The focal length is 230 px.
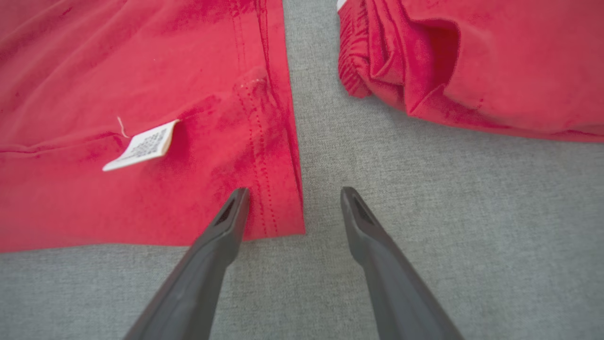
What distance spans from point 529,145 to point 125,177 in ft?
0.687

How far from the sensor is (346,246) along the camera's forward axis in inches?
4.21

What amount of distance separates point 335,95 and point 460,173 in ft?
0.247

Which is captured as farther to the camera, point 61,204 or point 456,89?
point 61,204

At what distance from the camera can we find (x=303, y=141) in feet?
0.400

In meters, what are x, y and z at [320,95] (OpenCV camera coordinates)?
(0.011, -0.041, 0.130)

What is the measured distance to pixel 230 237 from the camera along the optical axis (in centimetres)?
8.4

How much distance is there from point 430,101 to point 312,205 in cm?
6.9

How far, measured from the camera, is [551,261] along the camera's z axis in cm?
10.0

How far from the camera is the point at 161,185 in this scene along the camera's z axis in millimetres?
119

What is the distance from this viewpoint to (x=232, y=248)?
0.085 meters

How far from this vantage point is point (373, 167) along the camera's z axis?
11.5cm

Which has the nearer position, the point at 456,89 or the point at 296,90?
the point at 456,89

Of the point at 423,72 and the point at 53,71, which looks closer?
the point at 423,72

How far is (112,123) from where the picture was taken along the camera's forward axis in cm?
13.4

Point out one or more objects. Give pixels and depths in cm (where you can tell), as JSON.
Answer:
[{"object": "white label", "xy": [142, 146]}, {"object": "garment", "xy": [117, 94], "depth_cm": 14.1}]

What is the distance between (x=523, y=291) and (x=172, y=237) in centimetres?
16.4

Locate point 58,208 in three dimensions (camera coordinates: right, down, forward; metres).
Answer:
(-0.130, 0.021, 0.119)
